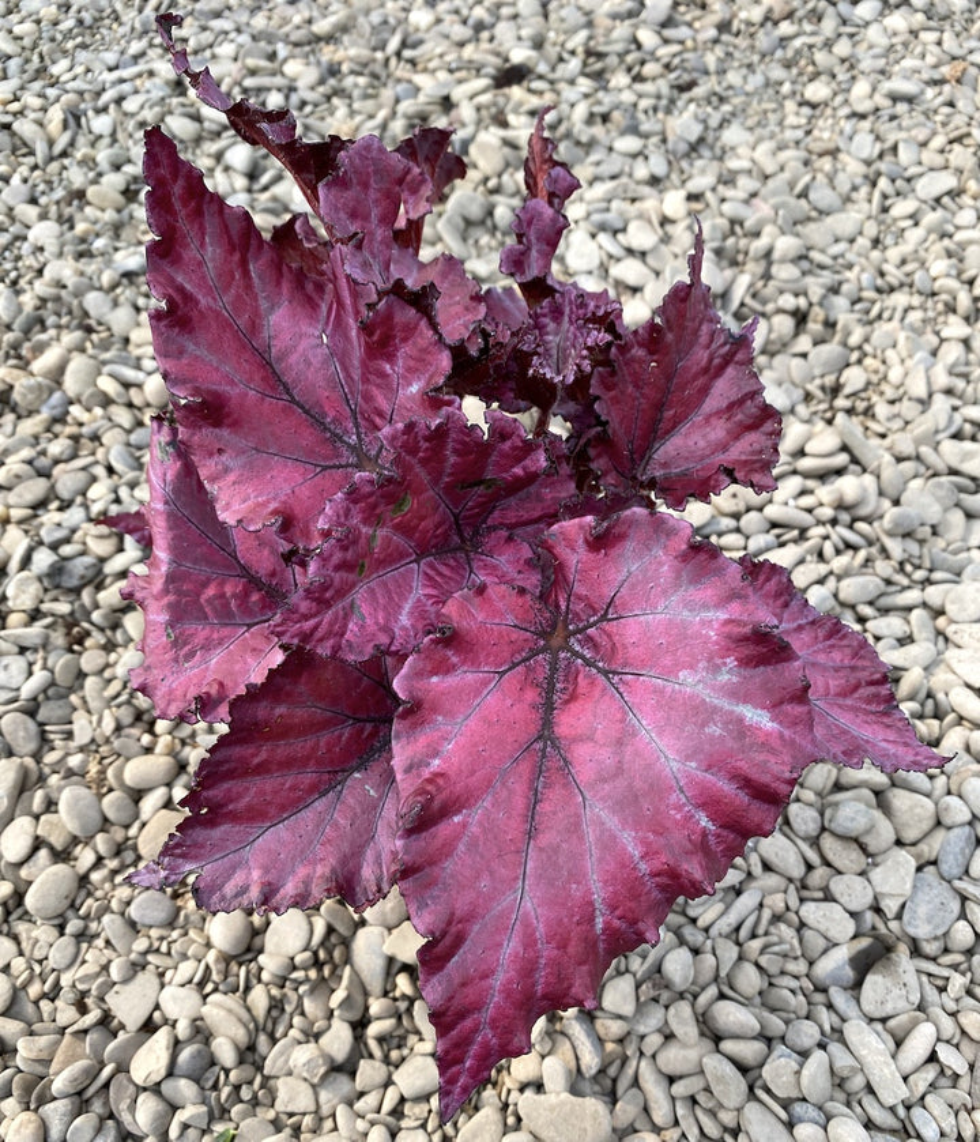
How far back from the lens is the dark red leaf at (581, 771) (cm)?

It's 43.8 cm away.

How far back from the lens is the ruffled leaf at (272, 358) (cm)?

It's 47.0 cm away.

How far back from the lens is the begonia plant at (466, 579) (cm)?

It's 47.3 cm away.

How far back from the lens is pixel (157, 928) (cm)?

It's 60.3 cm away.

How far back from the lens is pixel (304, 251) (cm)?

It's 53.6 cm away.

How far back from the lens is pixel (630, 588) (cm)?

It's 45.3 cm away.

